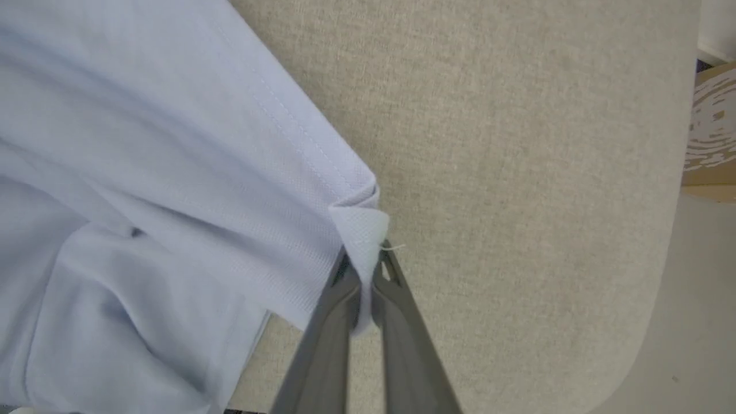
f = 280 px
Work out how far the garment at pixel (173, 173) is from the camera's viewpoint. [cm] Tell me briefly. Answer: 12.6 centimetres, roughly.
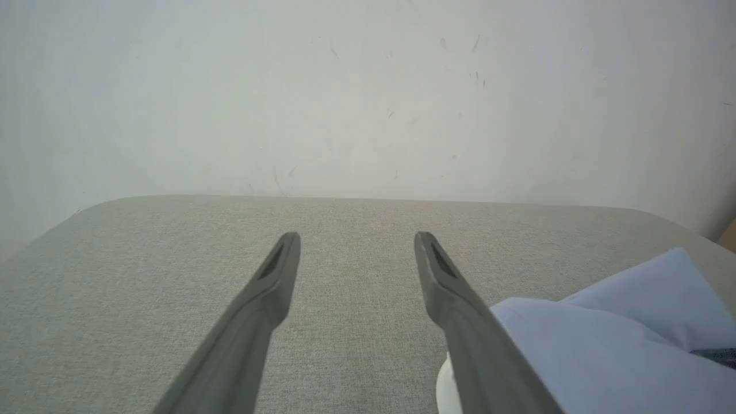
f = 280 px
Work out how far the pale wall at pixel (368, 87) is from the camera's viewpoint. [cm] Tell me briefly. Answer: 54.0 centimetres, roughly.
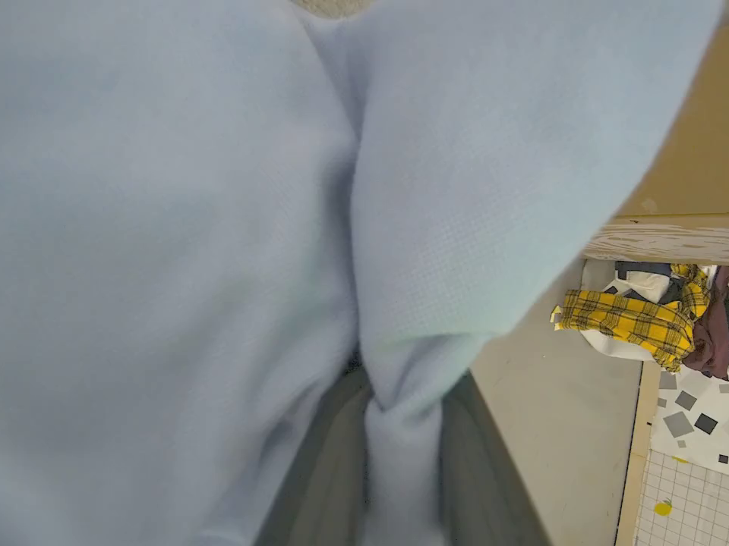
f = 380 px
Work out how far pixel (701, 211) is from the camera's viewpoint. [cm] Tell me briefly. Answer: 40.9 centimetres, roughly.
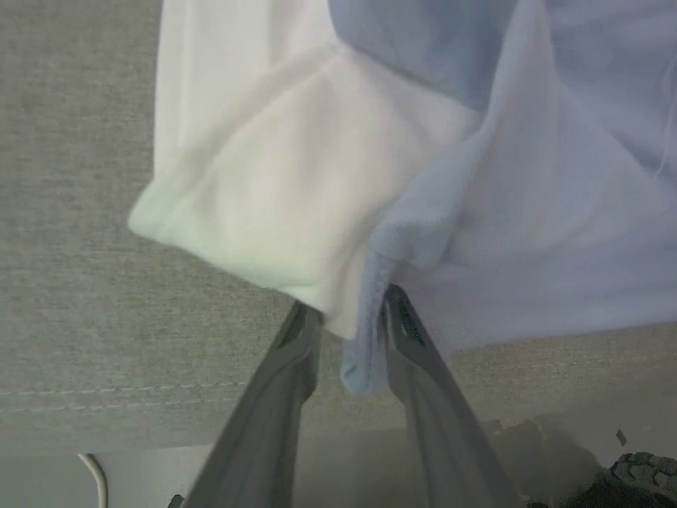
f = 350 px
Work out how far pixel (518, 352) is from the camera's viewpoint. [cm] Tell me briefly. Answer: 14.3 centimetres, roughly.
